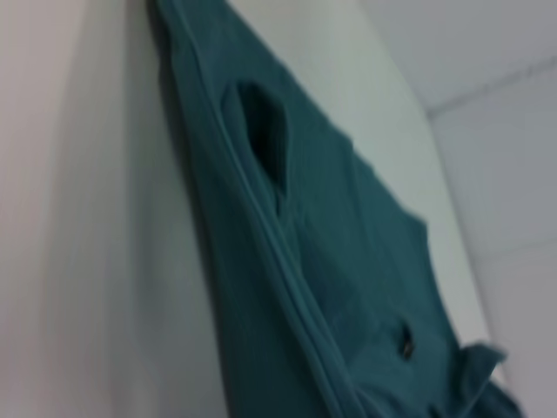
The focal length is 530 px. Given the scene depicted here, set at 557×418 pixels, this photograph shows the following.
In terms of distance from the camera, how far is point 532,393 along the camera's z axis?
0.829 metres

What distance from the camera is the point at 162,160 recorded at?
0.272 metres

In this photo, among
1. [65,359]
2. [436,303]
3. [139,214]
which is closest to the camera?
[65,359]

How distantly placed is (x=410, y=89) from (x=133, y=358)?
3.232 ft

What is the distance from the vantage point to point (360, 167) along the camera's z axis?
559mm

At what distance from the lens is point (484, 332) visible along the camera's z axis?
86.0 cm

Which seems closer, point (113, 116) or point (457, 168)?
point (113, 116)

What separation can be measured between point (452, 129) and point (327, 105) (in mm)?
642

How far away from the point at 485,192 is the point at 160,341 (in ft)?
2.996

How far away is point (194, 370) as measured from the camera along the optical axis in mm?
236

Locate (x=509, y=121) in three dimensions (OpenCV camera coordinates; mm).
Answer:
(459, -178, 1041)

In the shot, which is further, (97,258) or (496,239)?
(496,239)

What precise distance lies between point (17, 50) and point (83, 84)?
32mm

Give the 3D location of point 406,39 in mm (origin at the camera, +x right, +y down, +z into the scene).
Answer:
(249, -326, 1003)

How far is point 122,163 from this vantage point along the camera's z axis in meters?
0.245

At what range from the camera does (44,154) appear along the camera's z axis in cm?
20.9

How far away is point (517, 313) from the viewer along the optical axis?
2.933 feet

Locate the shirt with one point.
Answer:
(331, 260)
